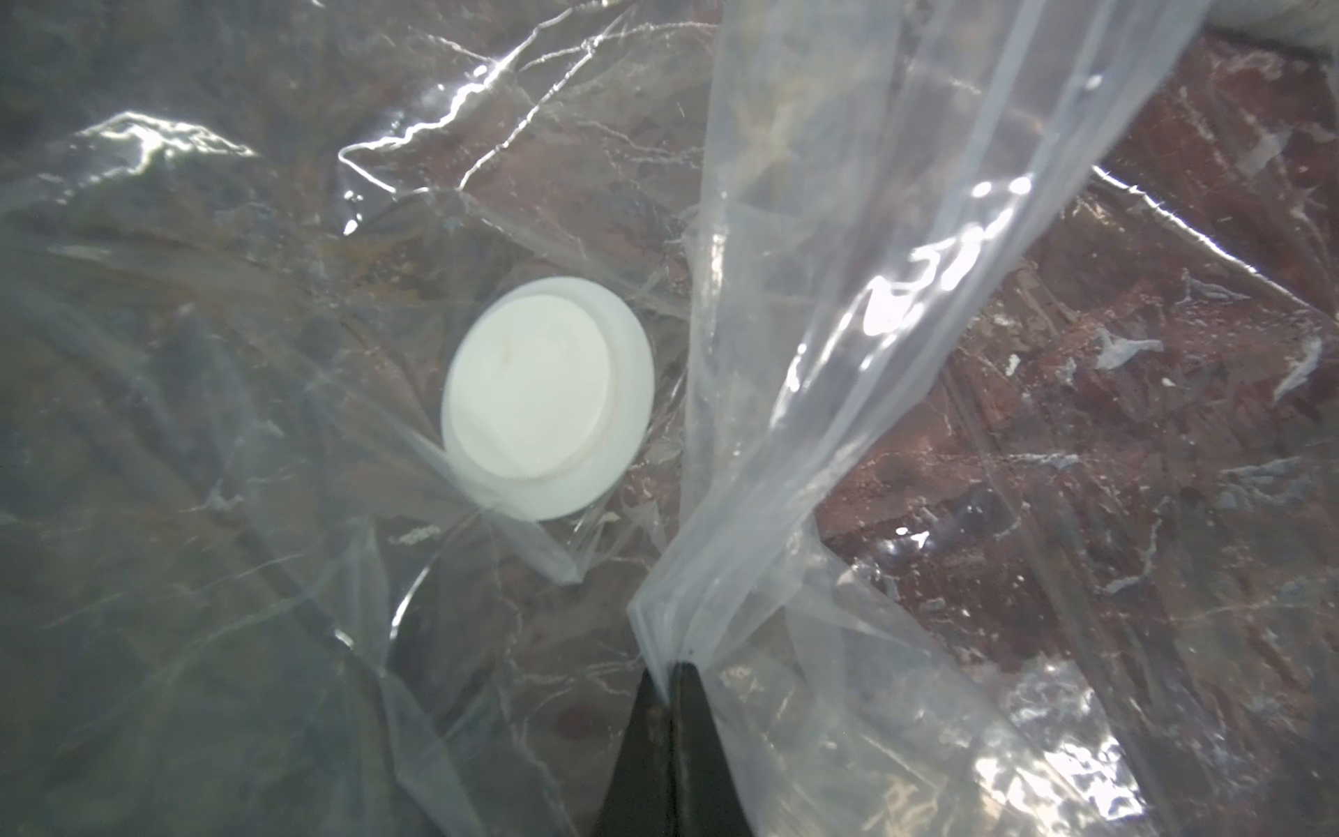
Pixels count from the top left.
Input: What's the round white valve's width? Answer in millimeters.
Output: 63 mm
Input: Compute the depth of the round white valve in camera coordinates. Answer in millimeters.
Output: 138 mm
